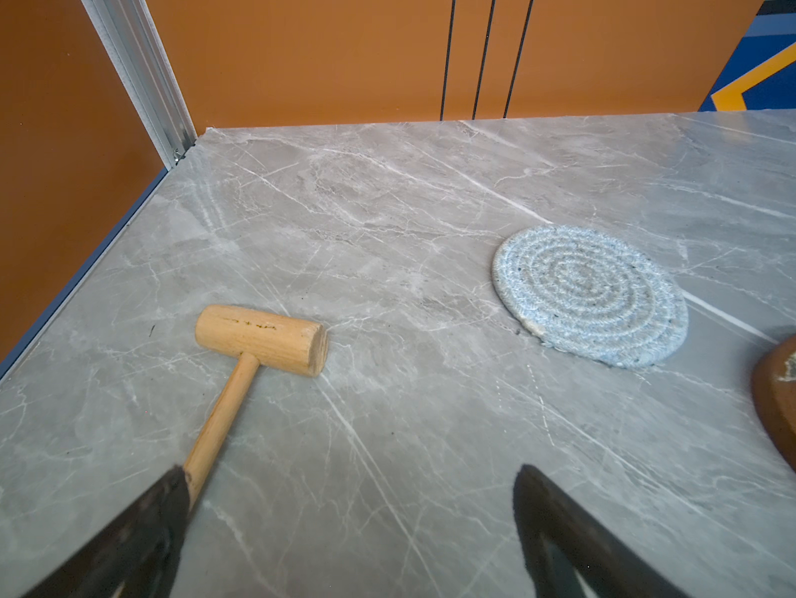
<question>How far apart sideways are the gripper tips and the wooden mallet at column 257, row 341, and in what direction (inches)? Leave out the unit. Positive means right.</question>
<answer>-2.0</answer>
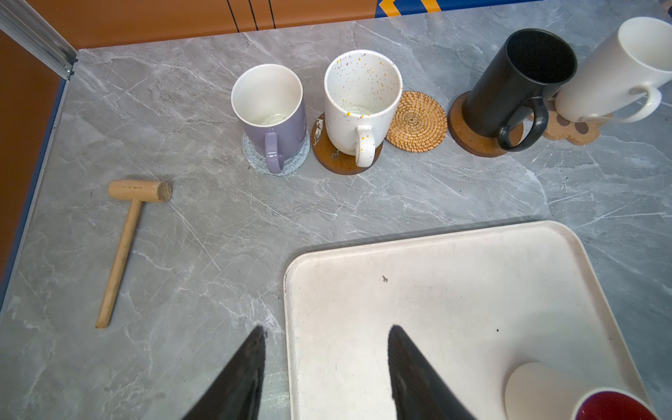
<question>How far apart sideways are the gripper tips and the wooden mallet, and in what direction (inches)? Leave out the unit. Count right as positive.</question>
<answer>-10.5</answer>
